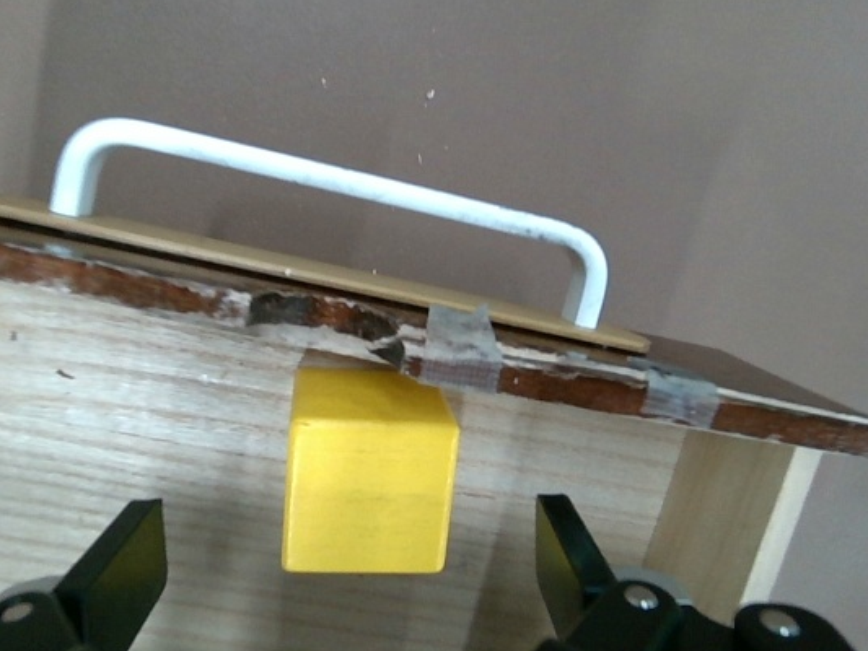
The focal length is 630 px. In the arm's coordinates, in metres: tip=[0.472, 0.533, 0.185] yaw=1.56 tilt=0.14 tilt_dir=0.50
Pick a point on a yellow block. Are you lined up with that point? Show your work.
Yellow block: at (368, 467)
Going straight down, the gripper lands at: (350, 479)
Error right in the picture ≈ 0.005 m
Error up in the picture ≈ 0.004 m
Picture right, in the arm's axes = (cos(yaw), sin(yaw)) = (cos(1.56), sin(1.56)) = (0.011, 1.000)
Picture up, in the arm's axes = (-sin(yaw), cos(yaw)) = (-1.000, 0.011)
Move = error right × picture right + error up × picture up = 0.005 × (0.011, 1.000) + 0.004 × (-1.000, 0.011) = (-0.004, 0.005) m
Target = tip + move = (0.472, 0.533) + (-0.004, 0.005) = (0.468, 0.538) m
Length of the move = √((-0.004)² + 0.005²) = 0.006 m
Lined up (within 0.02 m)? 0.006 < 0.02, so yes
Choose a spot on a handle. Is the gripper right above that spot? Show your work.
Handle: at (341, 179)
Going straight down, the gripper lands at: (350, 479)
Error right in the picture ≈ 0.000 m
Error up in the picture ≈ 0.082 m
Picture right, in the arm's axes = (cos(yaw), sin(yaw)) = (cos(1.56), sin(1.56)) = (0.011, 1.000)
Picture up, in the arm's axes = (-sin(yaw), cos(yaw)) = (-1.000, 0.011)
Move = error right × picture right + error up × picture up = 0.000 × (0.011, 1.000) + 0.082 × (-1.000, 0.011) = (-0.082, 0.001) m
Target = tip + move = (0.472, 0.533) + (-0.082, 0.001) = (0.390, 0.534) m
Length of the move = √((-0.082)² + 0.001²) = 0.082 m
Lined up (within 0.02 m)? 0.082 ≥ 0.02, so no
